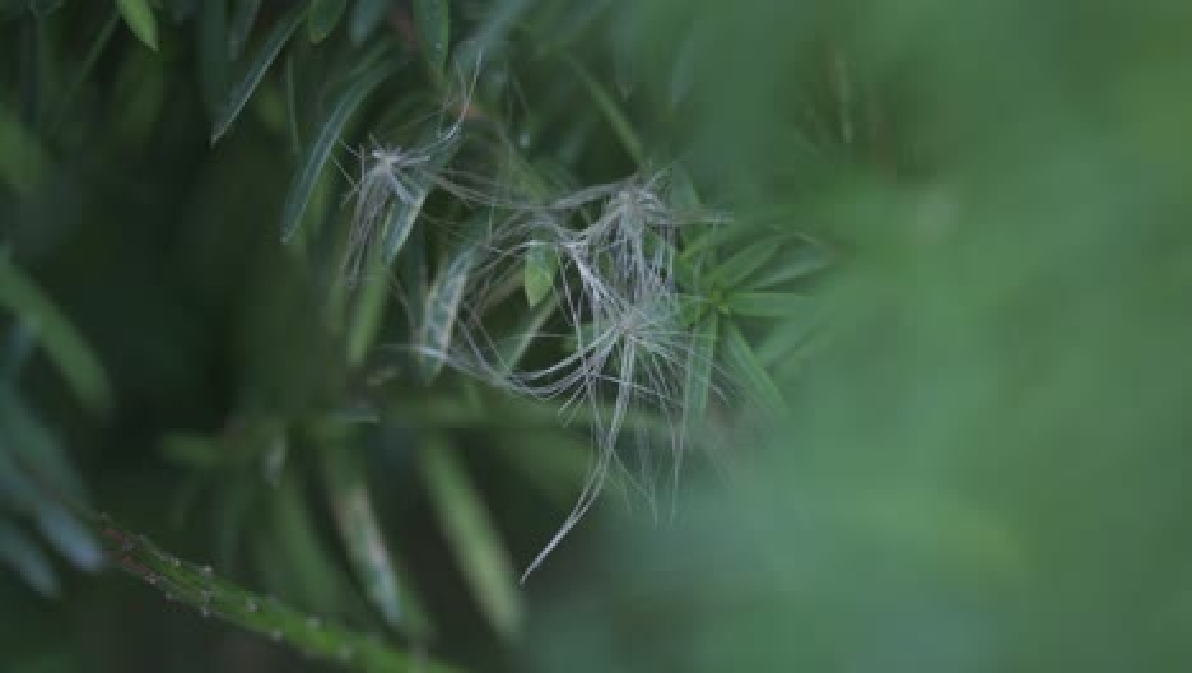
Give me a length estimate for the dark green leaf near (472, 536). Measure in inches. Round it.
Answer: 1 inch
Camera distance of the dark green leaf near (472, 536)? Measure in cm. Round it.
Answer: 24 centimeters
